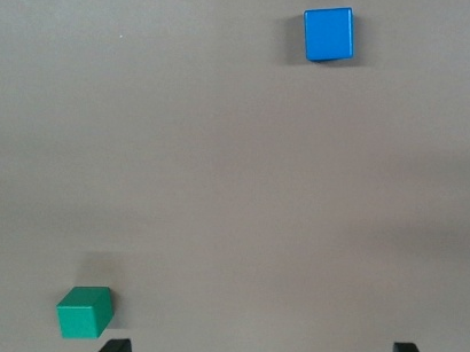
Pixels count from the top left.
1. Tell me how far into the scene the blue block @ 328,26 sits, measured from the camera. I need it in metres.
0.455 metres
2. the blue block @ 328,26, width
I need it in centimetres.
5.0 centimetres
